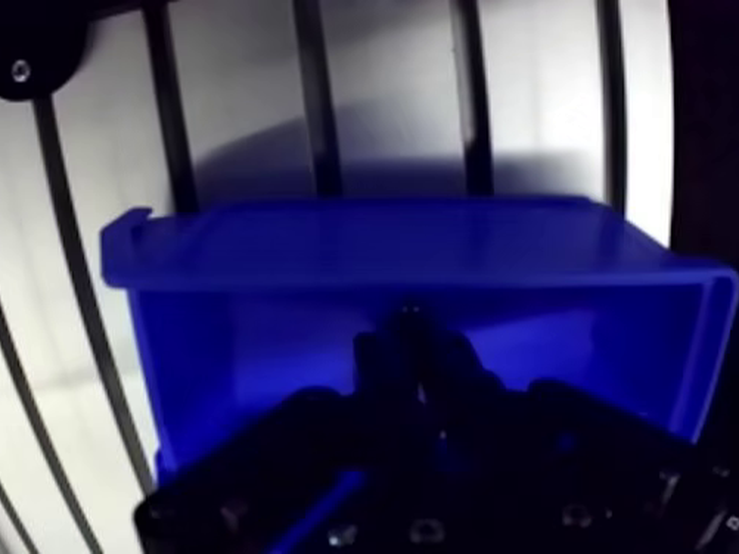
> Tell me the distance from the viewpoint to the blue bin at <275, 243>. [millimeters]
approximately 142 mm
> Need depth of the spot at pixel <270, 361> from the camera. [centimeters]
approximately 20.7 cm
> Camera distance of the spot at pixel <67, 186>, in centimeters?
approximately 19.2 cm
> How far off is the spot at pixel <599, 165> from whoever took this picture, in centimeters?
approximately 18.2 cm
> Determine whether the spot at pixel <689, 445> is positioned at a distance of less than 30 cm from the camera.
yes
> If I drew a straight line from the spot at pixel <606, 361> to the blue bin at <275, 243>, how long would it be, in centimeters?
approximately 12.3 cm
